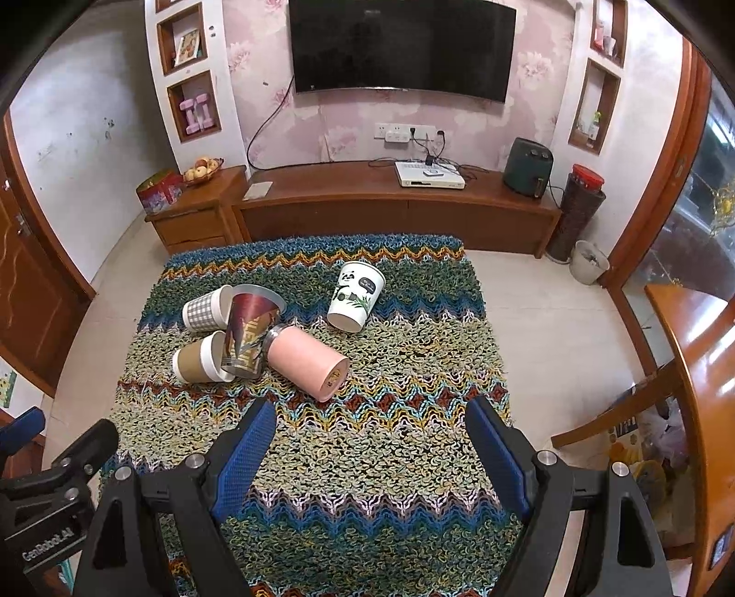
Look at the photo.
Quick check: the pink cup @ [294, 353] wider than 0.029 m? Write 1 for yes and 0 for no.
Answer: 1
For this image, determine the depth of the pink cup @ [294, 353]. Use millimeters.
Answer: 332 mm
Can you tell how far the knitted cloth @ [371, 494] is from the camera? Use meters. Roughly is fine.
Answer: 0.29 m
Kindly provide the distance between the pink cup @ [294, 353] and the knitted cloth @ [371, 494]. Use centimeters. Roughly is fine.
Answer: 19 cm
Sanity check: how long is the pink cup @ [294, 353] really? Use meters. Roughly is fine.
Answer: 0.12 m
